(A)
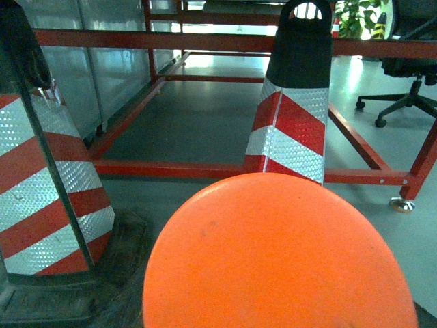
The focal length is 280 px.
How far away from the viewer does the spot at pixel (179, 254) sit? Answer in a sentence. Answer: The depth is 7.4 centimetres.
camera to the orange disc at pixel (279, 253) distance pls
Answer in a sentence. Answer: I'd say 7.0 centimetres.
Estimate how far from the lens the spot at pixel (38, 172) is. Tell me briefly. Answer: Depth: 52.5 centimetres.
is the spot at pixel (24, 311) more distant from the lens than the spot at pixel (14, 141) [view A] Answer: Yep
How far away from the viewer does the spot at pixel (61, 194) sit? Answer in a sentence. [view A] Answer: It's roughly 55.5 centimetres from the lens.
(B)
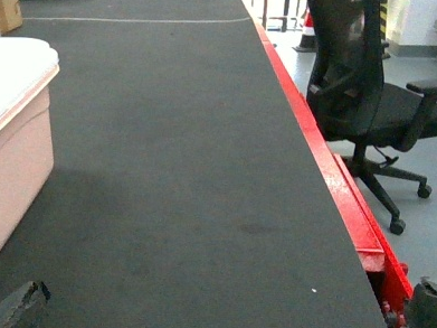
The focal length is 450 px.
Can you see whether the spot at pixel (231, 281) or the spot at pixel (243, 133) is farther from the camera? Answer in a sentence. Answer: The spot at pixel (243, 133) is the more distant one.
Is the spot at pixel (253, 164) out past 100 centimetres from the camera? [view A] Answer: Nope
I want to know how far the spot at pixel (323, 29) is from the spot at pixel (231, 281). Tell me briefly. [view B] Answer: Around 157.8 centimetres, point to point.
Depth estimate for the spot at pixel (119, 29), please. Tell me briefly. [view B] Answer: Around 136.5 centimetres.
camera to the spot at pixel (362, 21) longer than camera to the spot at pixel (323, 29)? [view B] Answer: Nope
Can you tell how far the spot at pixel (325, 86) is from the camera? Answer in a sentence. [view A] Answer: I'd estimate 52.6 centimetres.
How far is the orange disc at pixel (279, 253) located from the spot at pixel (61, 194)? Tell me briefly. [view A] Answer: Somewhere around 59.2 centimetres.
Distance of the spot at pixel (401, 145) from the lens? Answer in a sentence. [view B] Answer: It's roughly 177.3 centimetres from the lens.
